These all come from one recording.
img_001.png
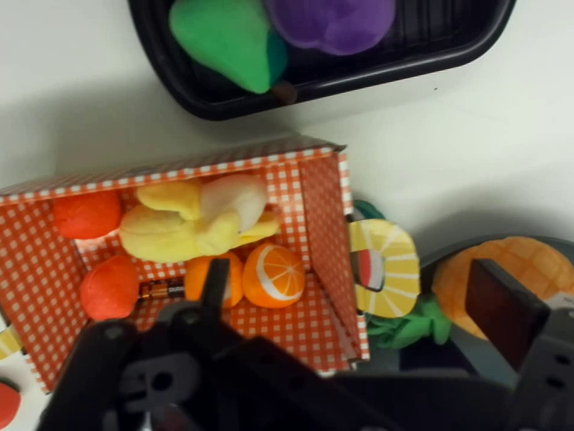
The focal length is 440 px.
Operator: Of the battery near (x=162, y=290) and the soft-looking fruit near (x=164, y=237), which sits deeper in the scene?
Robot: The battery
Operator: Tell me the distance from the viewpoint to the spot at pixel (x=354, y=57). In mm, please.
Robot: Around 328 mm
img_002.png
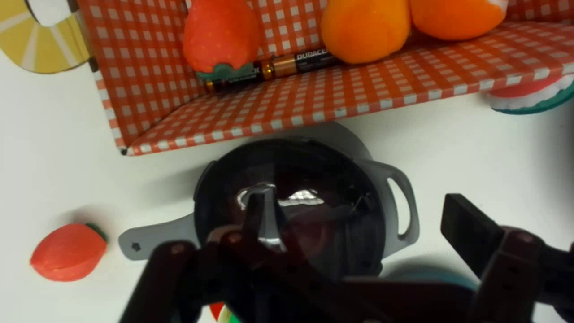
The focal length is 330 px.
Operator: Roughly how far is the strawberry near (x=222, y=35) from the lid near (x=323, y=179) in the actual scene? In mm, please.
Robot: Around 104 mm
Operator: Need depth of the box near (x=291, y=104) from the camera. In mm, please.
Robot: Around 176 mm
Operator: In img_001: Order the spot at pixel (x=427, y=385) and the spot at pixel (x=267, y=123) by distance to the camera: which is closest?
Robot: The spot at pixel (x=427, y=385)
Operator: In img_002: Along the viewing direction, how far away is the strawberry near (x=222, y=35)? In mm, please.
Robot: Around 194 mm
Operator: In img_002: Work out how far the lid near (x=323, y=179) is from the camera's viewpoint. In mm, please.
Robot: Around 170 mm
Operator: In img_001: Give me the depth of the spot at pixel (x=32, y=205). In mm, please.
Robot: Around 346 mm
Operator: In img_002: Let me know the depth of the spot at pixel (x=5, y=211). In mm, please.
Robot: Around 331 mm
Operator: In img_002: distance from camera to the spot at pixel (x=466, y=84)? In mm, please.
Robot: Around 144 mm
